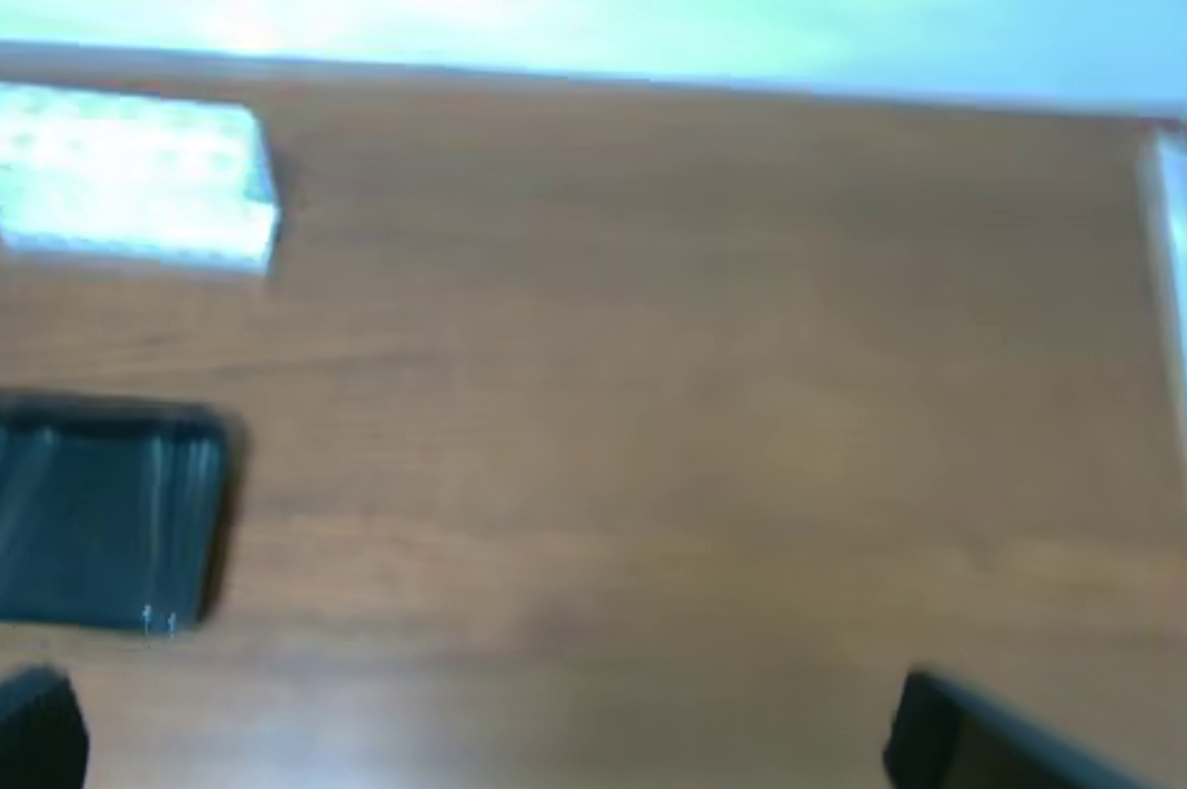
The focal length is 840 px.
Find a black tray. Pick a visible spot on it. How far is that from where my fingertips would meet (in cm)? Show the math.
Where the fingertips would meet: pixel (485, 719), depth ~ 9.9 cm
Black tray: pixel (54, 497), depth ~ 48.5 cm
Ahead = object depth - fingertip depth = 48.5 - 9.9 = 38.6 cm
Right of the fingertips ~ -25.0 cm
Down from the fingertips ~ -1.1 cm
Distance = sqrt(ahead**2 + right**2 + down**2) = sqrt(38.6**2 + (-25.0)**2 + (-1.1)**2) = 46.0 cm
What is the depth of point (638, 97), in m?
0.65
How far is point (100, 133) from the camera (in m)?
0.49
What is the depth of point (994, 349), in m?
0.57
